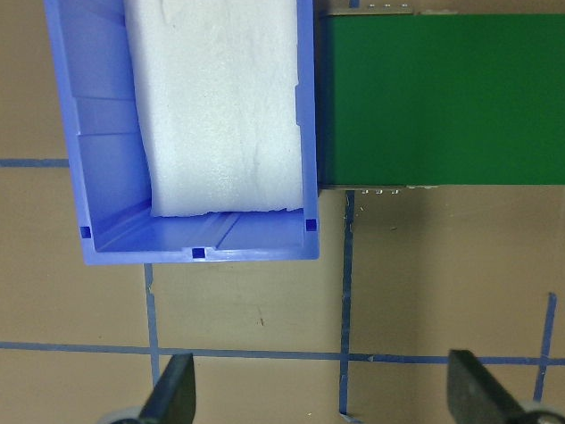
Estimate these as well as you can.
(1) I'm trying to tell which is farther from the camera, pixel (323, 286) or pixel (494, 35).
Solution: pixel (323, 286)
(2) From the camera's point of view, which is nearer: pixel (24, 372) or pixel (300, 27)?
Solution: pixel (300, 27)
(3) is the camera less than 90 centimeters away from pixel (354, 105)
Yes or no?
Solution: Yes.
